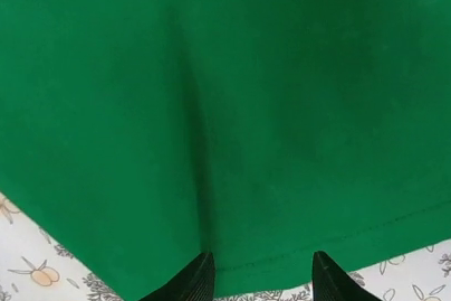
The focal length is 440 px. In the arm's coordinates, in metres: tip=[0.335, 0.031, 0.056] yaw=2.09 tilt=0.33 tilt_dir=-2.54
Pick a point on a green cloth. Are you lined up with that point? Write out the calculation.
Green cloth: at (261, 99)
Where the gripper would land: (266, 195)
Offset right in the image: about -0.001 m
Offset up in the image: about 0.042 m
Image right, in the arm's axes = (cos(yaw), sin(yaw)) = (cos(2.09), sin(2.09)) = (-0.496, 0.868)
Image up, in the arm's axes = (-sin(yaw), cos(yaw)) = (-0.868, -0.496)
Move = offset right * image right + offset up * image up = -0.001 * (-0.496, 0.868) + 0.042 * (-0.868, -0.496) = (-0.036, -0.022) m
Goal = tip + move = (0.335, 0.031) + (-0.036, -0.022) = (0.299, 0.009) m
Distance to move = sqrt((-0.036)^2 + (-0.022)^2) = 0.042 m
Lined up (within 0.02 m)? 0.042 >= 0.02, so no
